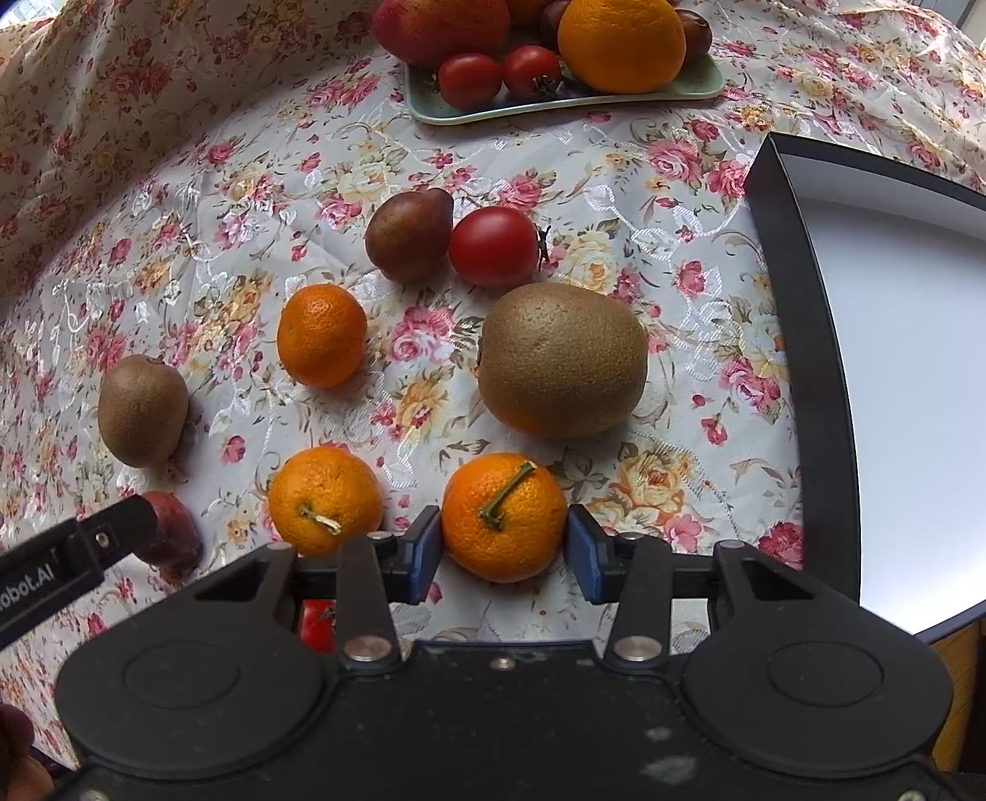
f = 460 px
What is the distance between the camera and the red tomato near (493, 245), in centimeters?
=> Maybe 16.0 centimeters.
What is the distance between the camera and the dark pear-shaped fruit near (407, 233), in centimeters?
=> Maybe 15.9 centimeters.
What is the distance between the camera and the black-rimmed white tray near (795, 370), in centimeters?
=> Maybe 15.1 centimeters.
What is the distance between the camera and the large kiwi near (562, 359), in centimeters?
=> Maybe 13.0 centimeters.
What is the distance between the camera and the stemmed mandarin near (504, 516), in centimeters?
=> Maybe 11.8 centimeters.
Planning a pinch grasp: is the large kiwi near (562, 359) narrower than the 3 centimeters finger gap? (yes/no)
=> no
